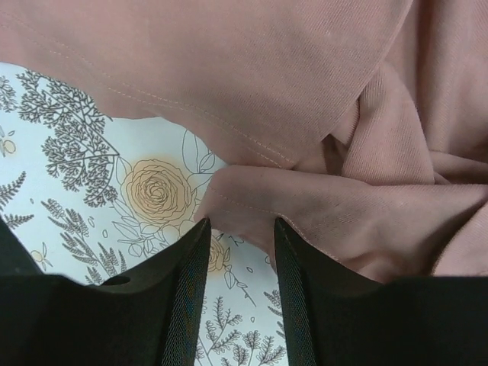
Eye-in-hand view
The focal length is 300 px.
After spinning the image half a turn, is the pink cloth at <343, 108> on the left-hand side?
Answer: Yes
When the pink cloth at <343, 108> is dragged toward the photo's centre, which side of it trails, right or left?
Answer: Right
